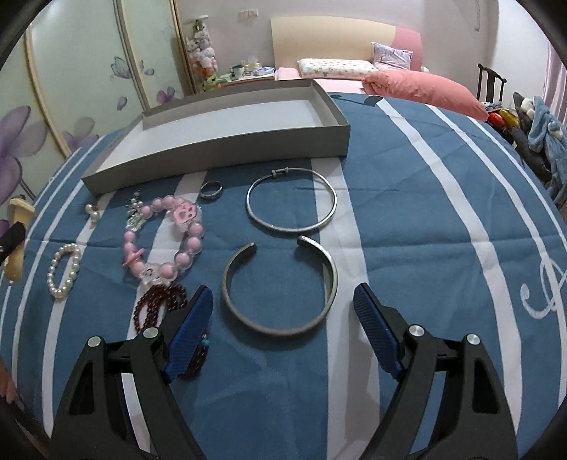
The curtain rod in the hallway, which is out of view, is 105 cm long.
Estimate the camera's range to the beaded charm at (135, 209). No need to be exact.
Its depth is about 18 cm.
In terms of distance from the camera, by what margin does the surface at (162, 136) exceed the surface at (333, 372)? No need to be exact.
Roughly 19 cm.
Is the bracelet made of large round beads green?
No, the bracelet made of large round beads is pink.
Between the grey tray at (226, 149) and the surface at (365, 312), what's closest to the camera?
That's the surface at (365, 312).
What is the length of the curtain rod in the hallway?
The curtain rod in the hallway is 105 cm long.
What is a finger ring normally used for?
A finger ring is normally worn on a finger as jewellery.
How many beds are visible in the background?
One
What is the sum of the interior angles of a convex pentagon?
540 degrees
